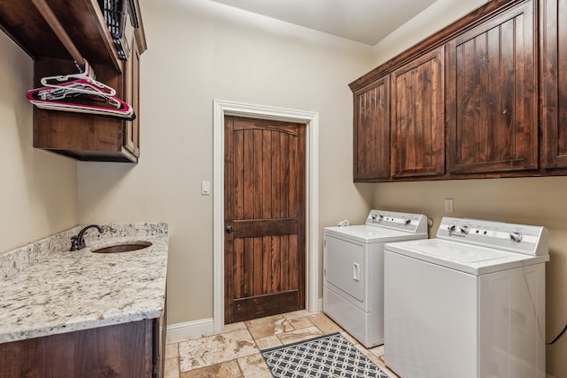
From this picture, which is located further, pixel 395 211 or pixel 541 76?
pixel 395 211

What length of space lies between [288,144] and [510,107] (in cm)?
176

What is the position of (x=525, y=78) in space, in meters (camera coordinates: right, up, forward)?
(1.34, 0.61, 1.54)

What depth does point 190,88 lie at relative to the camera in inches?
93.2

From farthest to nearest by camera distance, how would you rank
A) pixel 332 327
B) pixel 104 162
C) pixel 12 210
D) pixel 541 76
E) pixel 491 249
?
pixel 332 327 > pixel 104 162 > pixel 491 249 > pixel 541 76 > pixel 12 210

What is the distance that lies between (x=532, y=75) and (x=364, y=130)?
1.45 meters

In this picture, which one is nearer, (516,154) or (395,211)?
(516,154)

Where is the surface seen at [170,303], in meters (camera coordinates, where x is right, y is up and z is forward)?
(-0.96, -0.97, 2.35)

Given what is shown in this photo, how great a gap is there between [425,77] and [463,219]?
3.66ft

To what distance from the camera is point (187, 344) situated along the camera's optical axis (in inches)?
89.5

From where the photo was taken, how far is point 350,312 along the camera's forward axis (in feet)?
7.87

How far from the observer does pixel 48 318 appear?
2.55ft

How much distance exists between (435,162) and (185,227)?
2057 millimetres

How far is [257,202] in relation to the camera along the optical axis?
273 cm

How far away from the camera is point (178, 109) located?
2324 millimetres

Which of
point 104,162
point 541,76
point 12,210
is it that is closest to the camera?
point 12,210

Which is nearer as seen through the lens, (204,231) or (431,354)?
(431,354)

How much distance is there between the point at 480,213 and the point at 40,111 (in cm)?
283

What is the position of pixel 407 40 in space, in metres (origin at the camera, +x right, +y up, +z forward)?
(1.24, 1.48, 2.78)

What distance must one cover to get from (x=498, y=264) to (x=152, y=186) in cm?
237

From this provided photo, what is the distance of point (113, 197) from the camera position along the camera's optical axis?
2.14 metres

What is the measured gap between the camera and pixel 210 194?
7.99ft

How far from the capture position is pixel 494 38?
1692 mm
